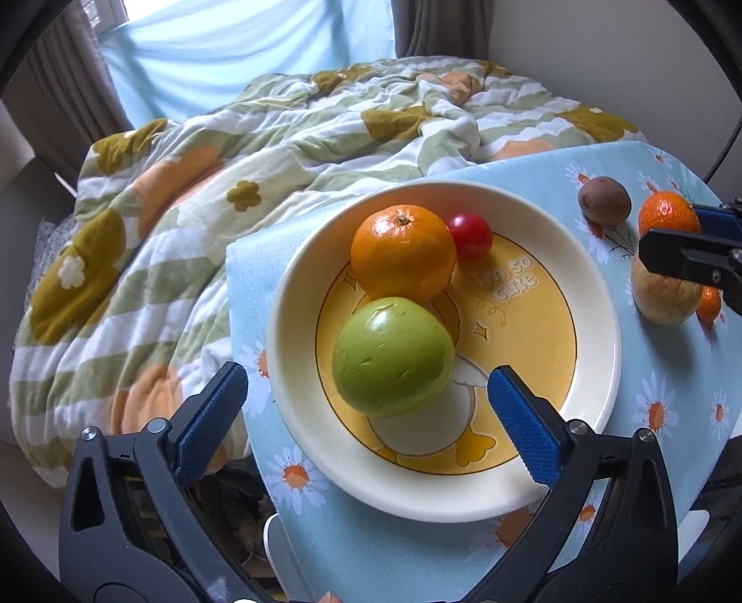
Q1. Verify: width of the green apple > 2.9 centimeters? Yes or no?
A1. yes

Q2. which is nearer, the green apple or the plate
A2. green apple

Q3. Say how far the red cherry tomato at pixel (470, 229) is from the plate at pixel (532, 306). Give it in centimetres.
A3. 6.4

